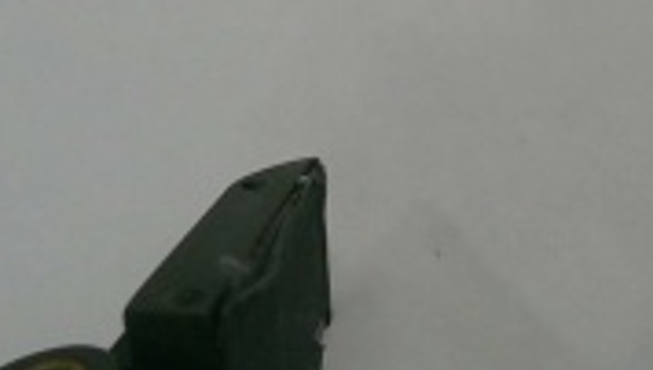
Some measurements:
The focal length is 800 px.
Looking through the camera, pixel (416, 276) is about 4.3 inches away.
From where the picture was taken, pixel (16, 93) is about 5.5 inches away.
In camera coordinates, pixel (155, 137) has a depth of 5.2 inches.
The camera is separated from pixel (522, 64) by 4.9 inches.
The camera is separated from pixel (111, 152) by 5.2 inches.
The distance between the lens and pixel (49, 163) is 5.3 inches.
